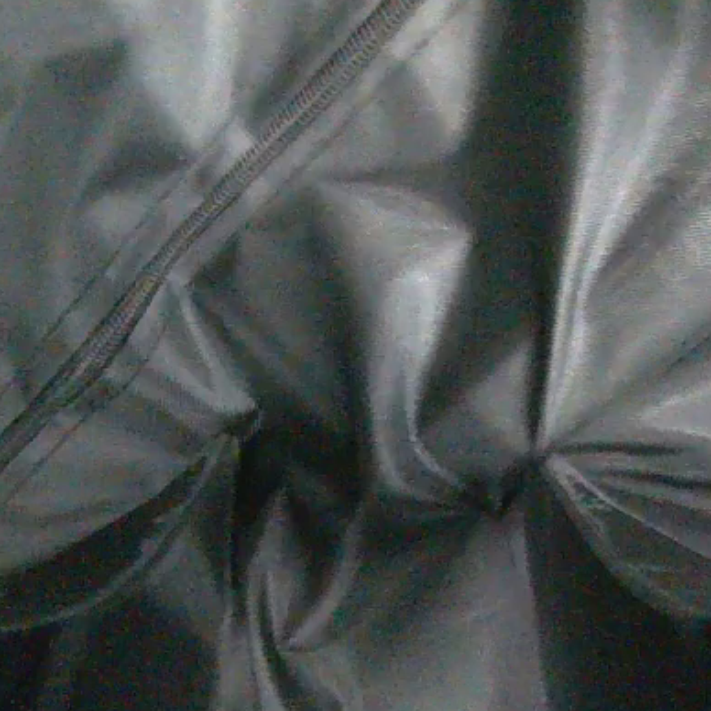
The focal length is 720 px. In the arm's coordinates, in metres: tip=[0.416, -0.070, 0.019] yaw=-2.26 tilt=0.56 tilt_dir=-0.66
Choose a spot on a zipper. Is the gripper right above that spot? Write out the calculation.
Zipper: pixel (81, 372)
Going straight down, the gripper lands at: (389, 437)
Error right in the picture ≈ -0.053 m
Error up in the picture ≈ 0.021 m
Picture right, in the arm's axes = (cos(yaw), sin(yaw)) = (cos(-2.26), sin(-2.26)) = (-0.636, -0.772)
Picture up, in the arm's axes = (-sin(yaw), cos(yaw)) = (0.772, -0.636)
Move = error right · picture right + error up · picture up = -0.053 · (-0.636, -0.772) + 0.021 · (0.772, -0.636) = (0.050, 0.028) m
Goal = tip + move = (0.416, -0.070) + (0.050, 0.028) = (0.466, -0.042) m
Distance to move = √(0.050² + 0.028²) = 0.057 m
Lined up (within 0.02 m)? 0.057 ≥ 0.02, so no
